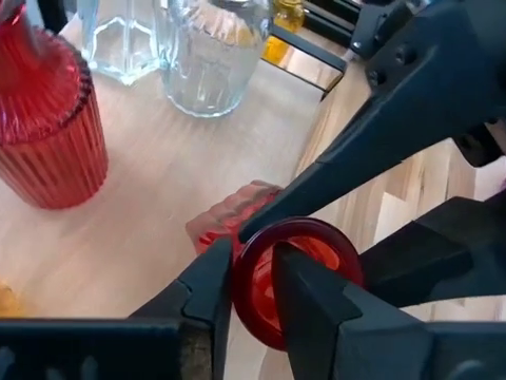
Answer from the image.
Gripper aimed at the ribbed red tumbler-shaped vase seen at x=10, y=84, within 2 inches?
No.

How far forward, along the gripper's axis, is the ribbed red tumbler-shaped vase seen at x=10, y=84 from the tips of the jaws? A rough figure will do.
1 inch.

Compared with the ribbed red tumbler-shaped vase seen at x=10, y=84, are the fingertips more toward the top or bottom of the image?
The fingertips are closer to the bottom edge than the ribbed red tumbler-shaped vase seen at x=10, y=84.

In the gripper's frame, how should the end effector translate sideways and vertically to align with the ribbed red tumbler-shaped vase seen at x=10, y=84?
The gripper should go 3.4 inches left and 2.0 inches up.

